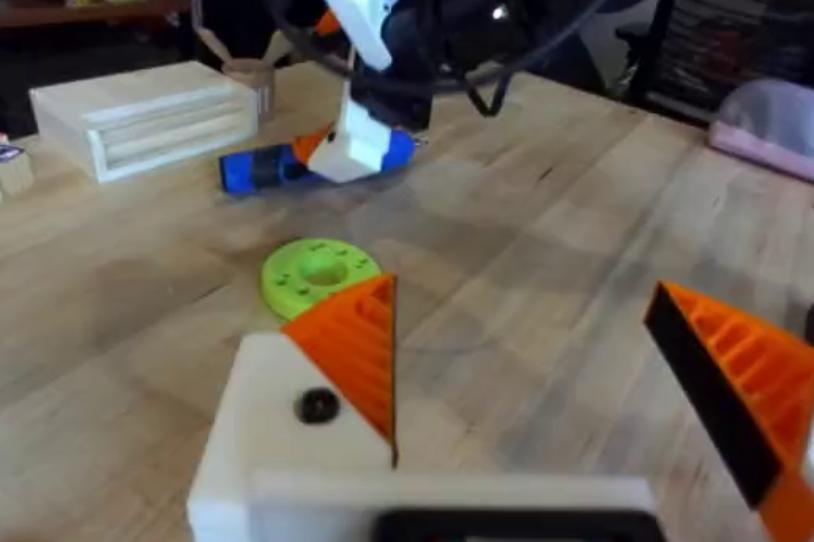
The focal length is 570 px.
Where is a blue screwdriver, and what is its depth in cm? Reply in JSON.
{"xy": [273, 167], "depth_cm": 54.5}
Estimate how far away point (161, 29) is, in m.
3.199
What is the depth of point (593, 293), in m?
0.493
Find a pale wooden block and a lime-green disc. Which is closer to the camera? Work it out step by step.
Pale wooden block: pixel (145, 115), depth ≈ 57.1 cm
Lime-green disc: pixel (319, 276), depth ≈ 45.2 cm
Comparison: 45.2 < 57.1
Closer: lime-green disc
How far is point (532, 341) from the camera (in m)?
0.435
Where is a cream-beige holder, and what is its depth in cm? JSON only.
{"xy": [251, 85], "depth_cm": 65.8}
